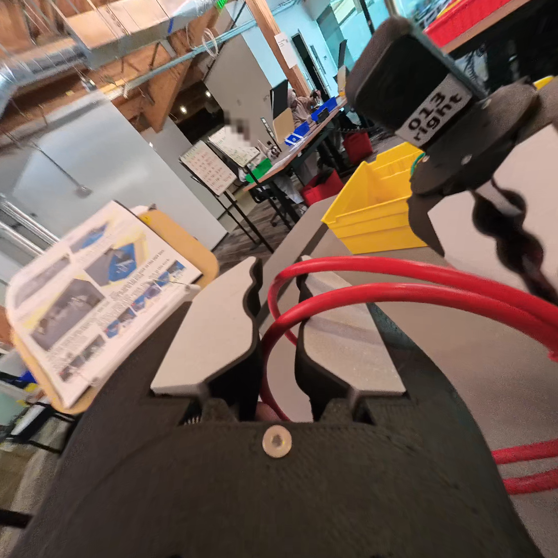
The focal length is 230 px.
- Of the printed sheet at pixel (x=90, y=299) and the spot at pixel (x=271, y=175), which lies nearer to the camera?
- the printed sheet at pixel (x=90, y=299)
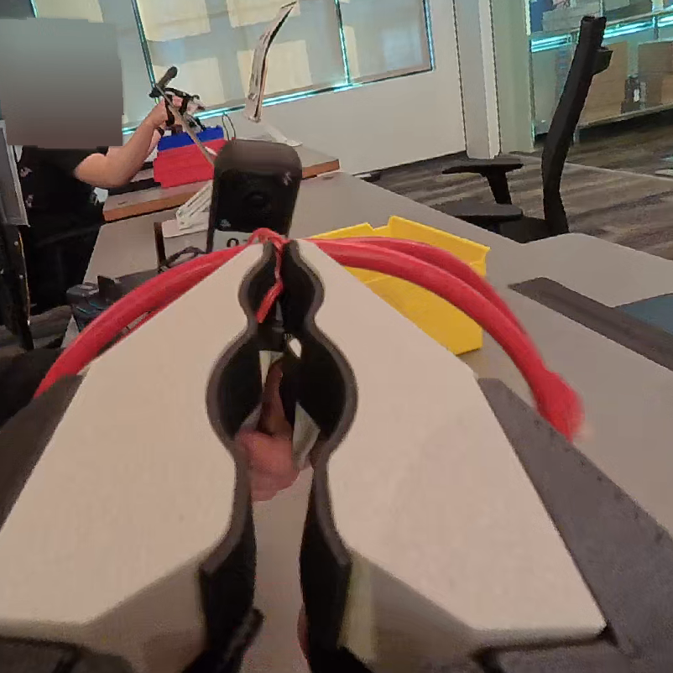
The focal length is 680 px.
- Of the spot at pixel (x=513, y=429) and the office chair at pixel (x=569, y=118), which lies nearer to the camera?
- the spot at pixel (x=513, y=429)
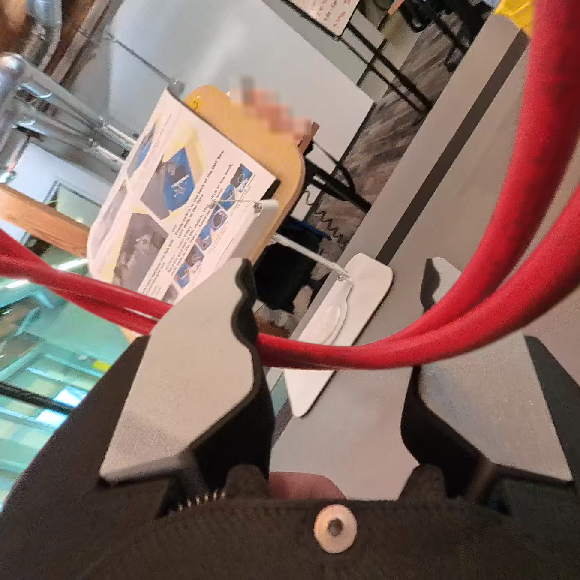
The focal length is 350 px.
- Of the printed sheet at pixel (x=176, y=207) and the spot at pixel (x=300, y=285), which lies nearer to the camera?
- the printed sheet at pixel (x=176, y=207)
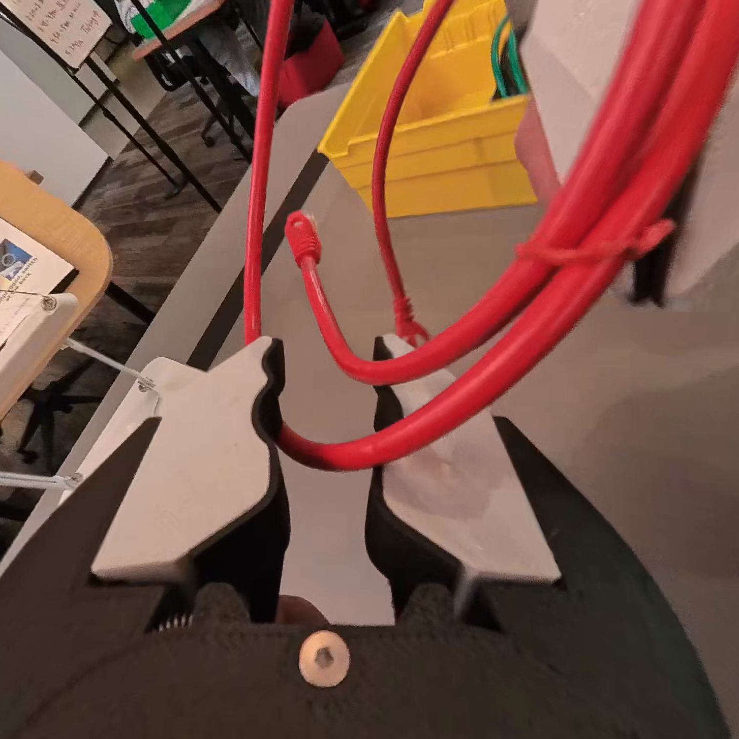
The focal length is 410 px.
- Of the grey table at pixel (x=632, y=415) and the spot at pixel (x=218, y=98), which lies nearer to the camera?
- the grey table at pixel (x=632, y=415)
